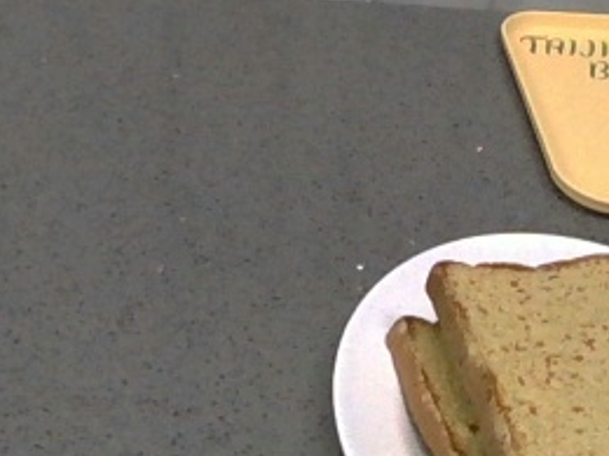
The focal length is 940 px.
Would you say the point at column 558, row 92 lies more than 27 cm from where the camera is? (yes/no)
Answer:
yes
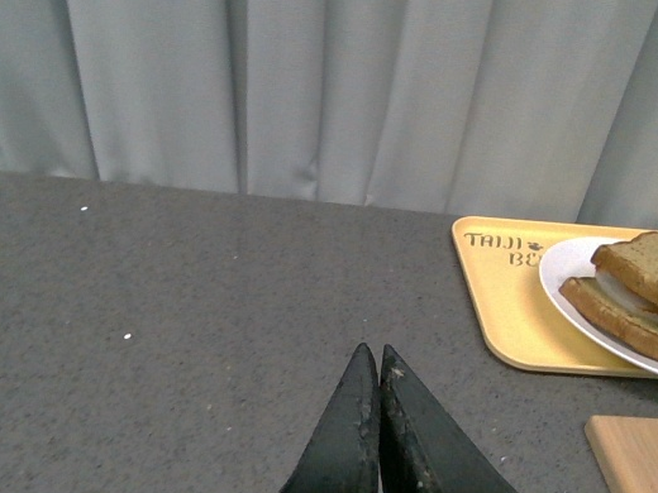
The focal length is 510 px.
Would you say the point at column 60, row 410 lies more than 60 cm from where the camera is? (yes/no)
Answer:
no
